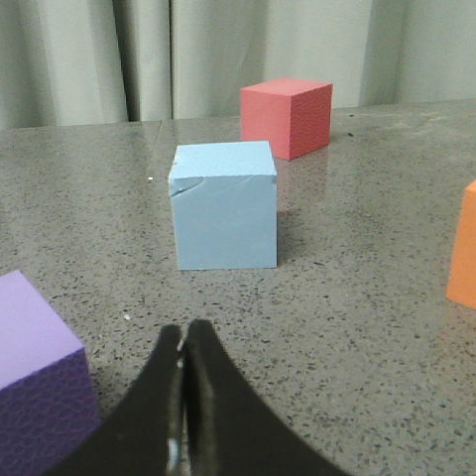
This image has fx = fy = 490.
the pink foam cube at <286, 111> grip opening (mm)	84
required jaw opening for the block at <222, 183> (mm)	59
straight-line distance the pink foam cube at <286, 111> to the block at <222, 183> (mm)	195
